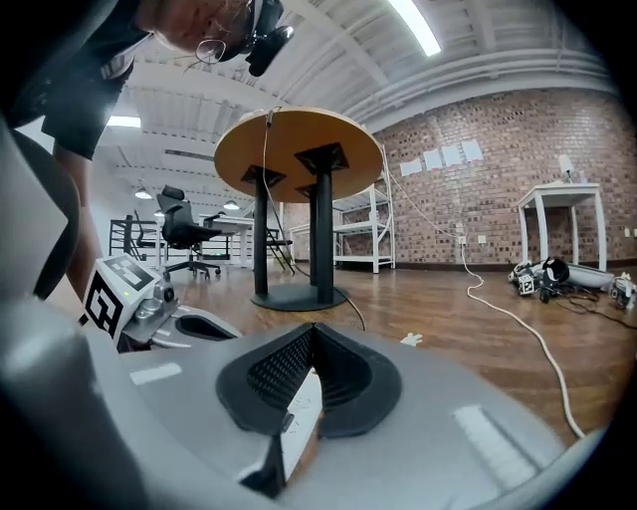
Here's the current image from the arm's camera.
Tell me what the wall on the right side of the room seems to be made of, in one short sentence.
It seems to be made of brick.
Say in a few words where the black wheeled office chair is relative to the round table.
To the left of it, farther back
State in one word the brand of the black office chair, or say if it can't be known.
Unknown
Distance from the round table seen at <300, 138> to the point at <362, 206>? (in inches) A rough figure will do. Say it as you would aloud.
seventy inches
